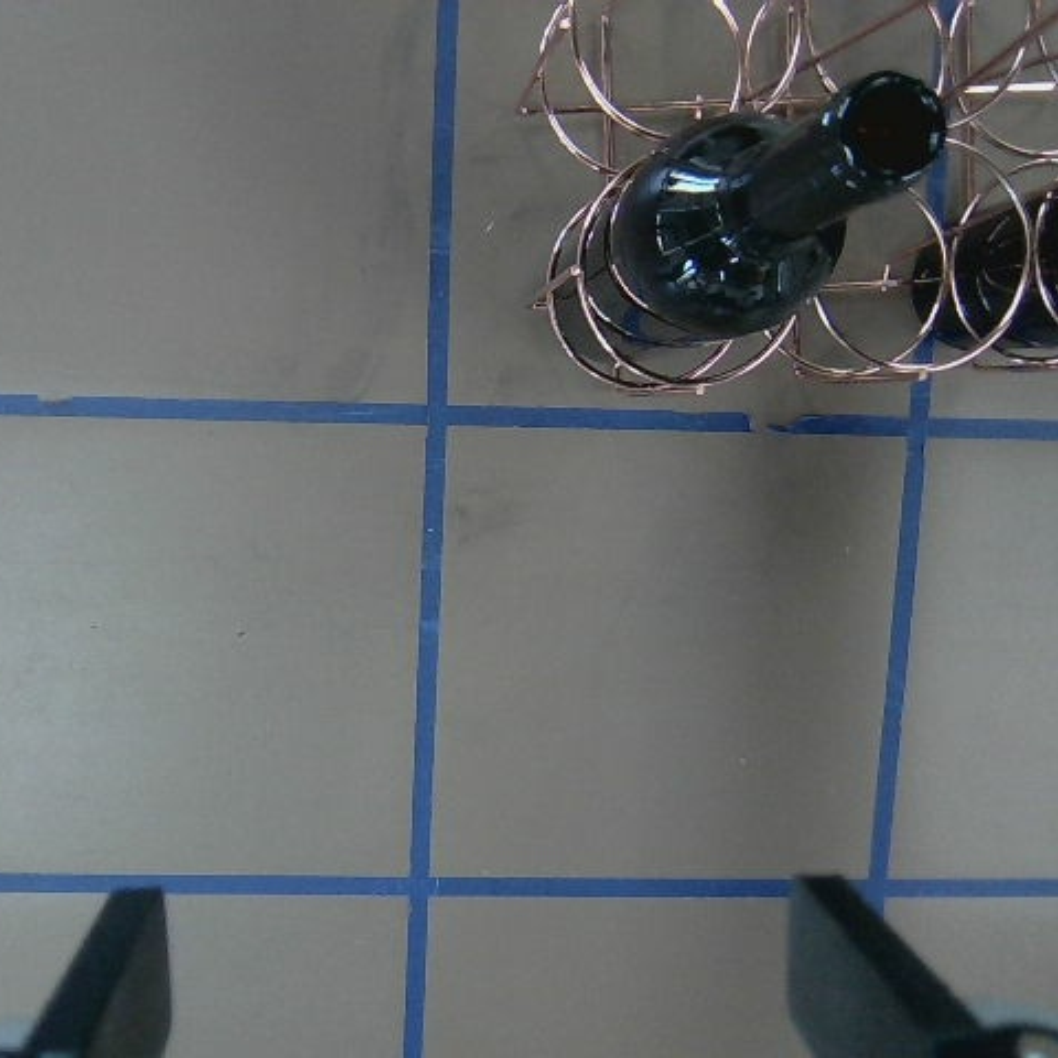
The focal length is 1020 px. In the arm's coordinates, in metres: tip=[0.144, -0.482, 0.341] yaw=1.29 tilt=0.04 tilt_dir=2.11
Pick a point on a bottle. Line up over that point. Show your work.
Bottle: at (710, 247)
Where the gripper would land: (401, 604)
Gap right in the picture ~ 0.092 m
Gap up in the picture ~ 0.135 m
Picture right, in the arm's axes = (cos(yaw), sin(yaw)) = (cos(1.29), sin(1.29)) = (0.277, 0.961)
Picture up, in the arm's axes = (-sin(yaw), cos(yaw)) = (-0.961, 0.277)
Move = gap right * picture right + gap up * picture up = 0.092 * (0.277, 0.961) + 0.135 * (-0.961, 0.277) = (-0.104, 0.126) m
New position = tip + move = (0.144, -0.482) + (-0.104, 0.126) = (0.040, -0.356) m
Length of the move = sqrt((-0.104)**2 + 0.126**2) = 0.163 m
Lined up already (within 0.02 m)? 0.163 >= 0.02, so no
